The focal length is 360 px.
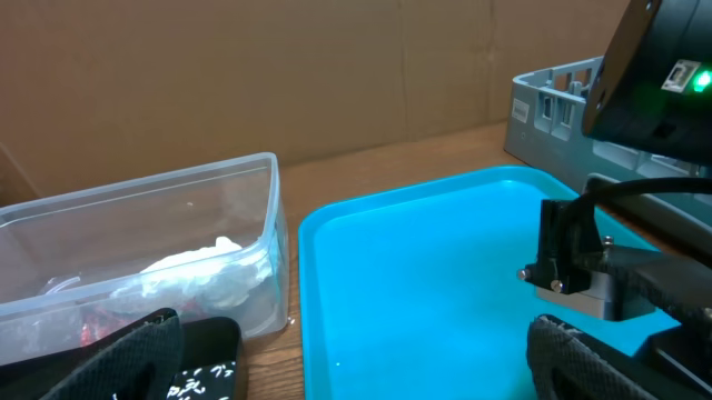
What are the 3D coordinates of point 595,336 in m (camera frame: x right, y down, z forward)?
(0.172, 0.097, 0.258)

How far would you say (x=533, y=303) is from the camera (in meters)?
0.290

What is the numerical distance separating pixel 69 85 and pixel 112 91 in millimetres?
58

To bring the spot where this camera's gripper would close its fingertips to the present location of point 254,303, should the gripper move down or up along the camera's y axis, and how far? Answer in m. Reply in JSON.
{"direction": "down", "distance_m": 0.046}

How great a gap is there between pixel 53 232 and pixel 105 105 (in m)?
0.235

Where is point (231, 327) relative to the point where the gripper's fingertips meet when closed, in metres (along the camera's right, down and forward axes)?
(-0.093, 0.061, 0.175)

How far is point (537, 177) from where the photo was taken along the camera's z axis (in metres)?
0.432

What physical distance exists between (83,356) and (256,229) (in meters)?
0.380

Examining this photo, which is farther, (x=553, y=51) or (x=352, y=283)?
(x=553, y=51)

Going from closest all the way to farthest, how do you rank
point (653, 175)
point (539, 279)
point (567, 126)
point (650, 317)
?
1. point (539, 279)
2. point (650, 317)
3. point (653, 175)
4. point (567, 126)

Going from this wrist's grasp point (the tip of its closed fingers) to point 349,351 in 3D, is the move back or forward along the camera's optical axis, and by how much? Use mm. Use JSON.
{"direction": "forward", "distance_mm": 187}

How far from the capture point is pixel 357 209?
446mm

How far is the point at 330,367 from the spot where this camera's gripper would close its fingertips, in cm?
20.1

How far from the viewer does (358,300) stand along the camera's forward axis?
325 mm

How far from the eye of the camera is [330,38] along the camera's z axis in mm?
527

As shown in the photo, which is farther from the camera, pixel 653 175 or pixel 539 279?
pixel 653 175

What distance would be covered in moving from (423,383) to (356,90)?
443 mm

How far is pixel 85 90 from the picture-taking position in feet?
1.744

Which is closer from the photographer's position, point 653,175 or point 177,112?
point 653,175

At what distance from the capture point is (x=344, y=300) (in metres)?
0.328

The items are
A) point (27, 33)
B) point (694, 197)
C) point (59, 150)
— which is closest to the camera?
point (694, 197)

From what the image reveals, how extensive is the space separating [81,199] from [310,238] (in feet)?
0.833

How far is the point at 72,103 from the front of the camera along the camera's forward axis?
0.540 m

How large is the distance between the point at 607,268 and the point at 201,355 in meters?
0.278

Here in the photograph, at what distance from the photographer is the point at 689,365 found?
10.5 cm

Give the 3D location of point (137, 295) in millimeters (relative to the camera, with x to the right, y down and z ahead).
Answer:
(-157, 67, 256)

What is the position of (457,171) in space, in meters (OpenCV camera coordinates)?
(0.140, -0.041, 0.505)
